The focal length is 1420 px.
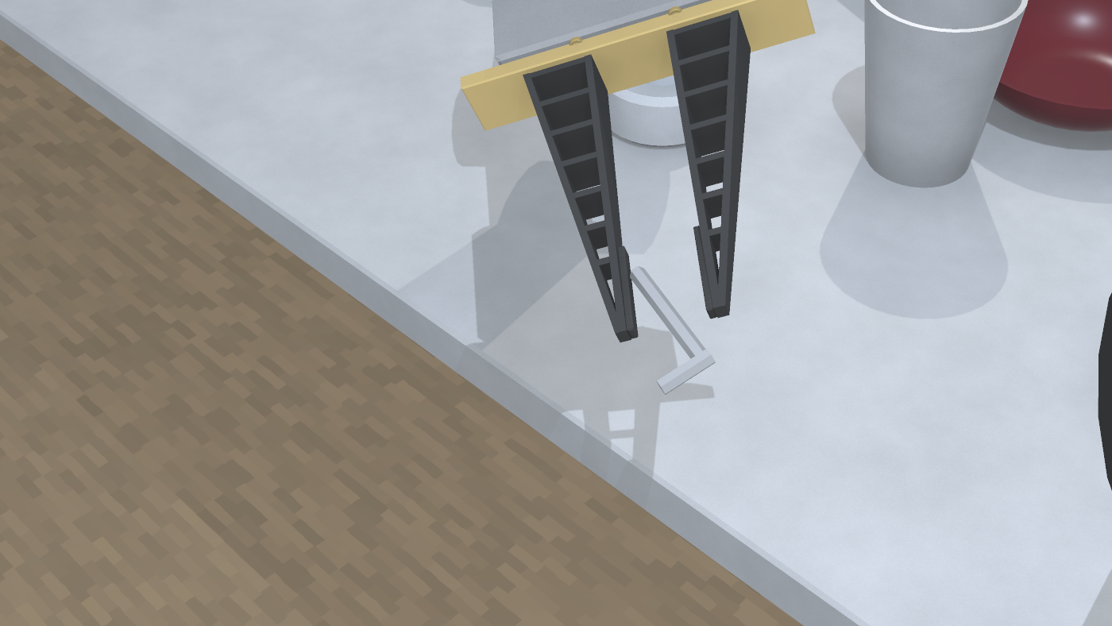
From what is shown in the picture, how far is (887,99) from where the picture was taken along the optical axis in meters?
0.764

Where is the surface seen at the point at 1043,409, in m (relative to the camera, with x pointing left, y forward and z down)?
(-0.229, 0.670, 0.045)

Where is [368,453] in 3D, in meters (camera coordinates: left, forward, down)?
(0.207, 1.580, 0.155)

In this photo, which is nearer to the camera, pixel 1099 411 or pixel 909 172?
pixel 1099 411

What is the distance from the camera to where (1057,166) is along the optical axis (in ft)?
2.644

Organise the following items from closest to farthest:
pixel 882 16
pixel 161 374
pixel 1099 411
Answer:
pixel 1099 411 < pixel 882 16 < pixel 161 374

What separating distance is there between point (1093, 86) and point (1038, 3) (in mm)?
69

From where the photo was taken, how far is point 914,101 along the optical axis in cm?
75.2

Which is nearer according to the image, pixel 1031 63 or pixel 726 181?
pixel 726 181

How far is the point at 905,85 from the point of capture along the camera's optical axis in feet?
2.453

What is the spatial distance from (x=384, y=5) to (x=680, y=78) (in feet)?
1.804

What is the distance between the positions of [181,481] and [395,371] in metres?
0.274

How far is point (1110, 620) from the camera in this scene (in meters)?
0.583

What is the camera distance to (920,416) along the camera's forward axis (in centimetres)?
67.0

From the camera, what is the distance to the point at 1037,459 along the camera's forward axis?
64.8 centimetres

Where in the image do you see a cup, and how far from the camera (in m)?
[932,83], 0.740 m

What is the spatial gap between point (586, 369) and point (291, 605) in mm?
829

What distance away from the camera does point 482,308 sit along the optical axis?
73.5cm
